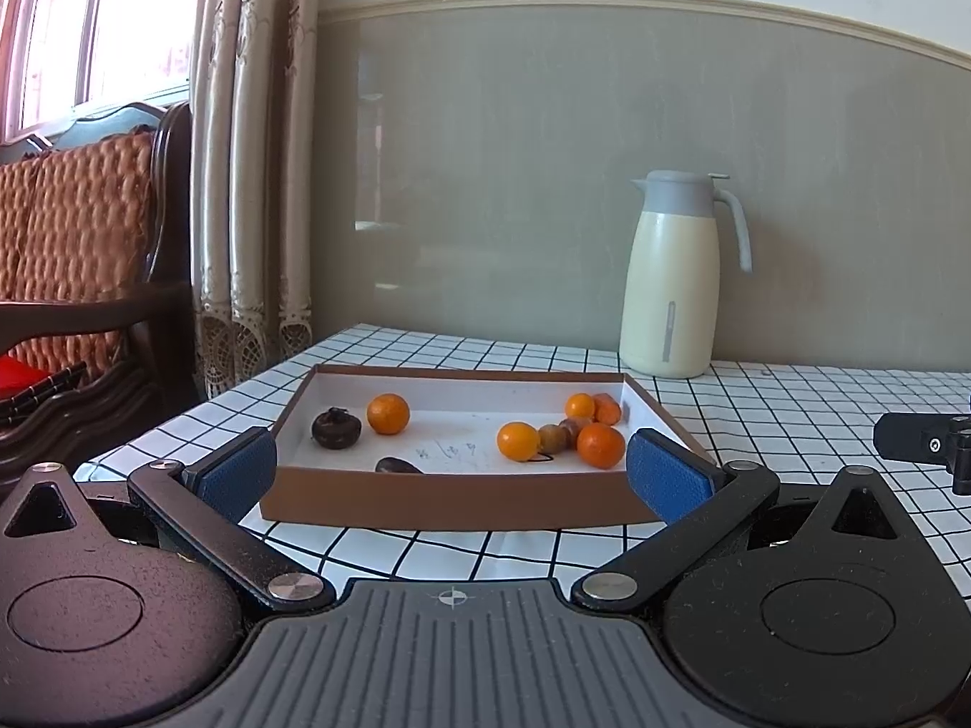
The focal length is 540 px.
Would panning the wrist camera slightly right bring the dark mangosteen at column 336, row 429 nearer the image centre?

No.

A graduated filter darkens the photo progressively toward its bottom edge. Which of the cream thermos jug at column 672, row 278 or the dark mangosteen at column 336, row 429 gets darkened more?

The dark mangosteen.

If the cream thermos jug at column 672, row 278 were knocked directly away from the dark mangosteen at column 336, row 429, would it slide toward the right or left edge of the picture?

Right.

